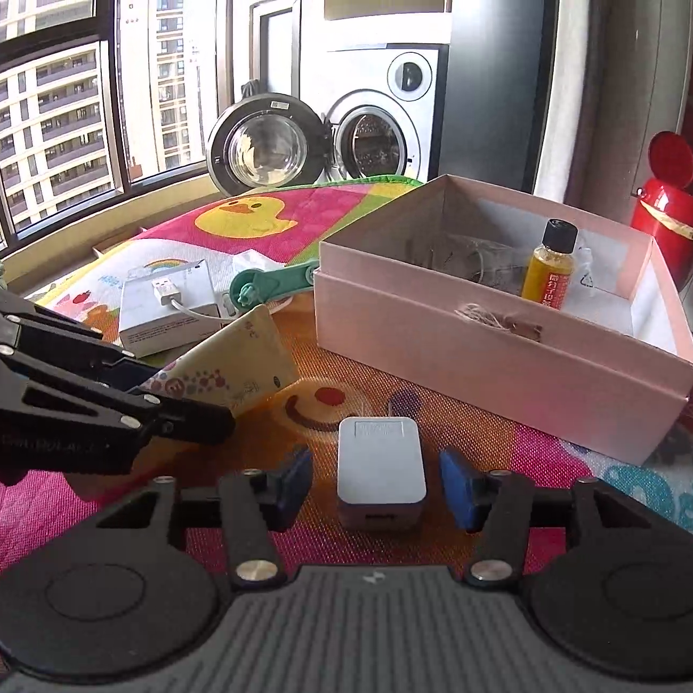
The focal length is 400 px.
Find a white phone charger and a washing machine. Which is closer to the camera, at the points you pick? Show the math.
White phone charger: at (379, 458), depth ~ 14.0 cm
Washing machine: at (368, 114), depth ~ 129.3 cm
Comparison: 14.0 < 129.3
Answer: white phone charger
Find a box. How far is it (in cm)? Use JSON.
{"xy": [587, 383], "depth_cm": 16.1}
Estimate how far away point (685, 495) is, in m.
0.154
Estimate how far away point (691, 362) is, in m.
0.132
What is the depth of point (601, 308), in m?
0.286
